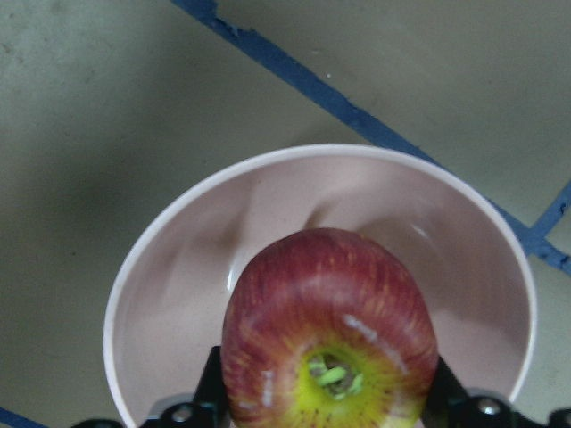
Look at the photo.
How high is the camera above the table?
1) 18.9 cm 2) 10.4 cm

1)

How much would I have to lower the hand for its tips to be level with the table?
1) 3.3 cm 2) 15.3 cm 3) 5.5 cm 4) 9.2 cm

3)

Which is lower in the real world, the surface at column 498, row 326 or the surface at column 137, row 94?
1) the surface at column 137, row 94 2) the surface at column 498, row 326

1)

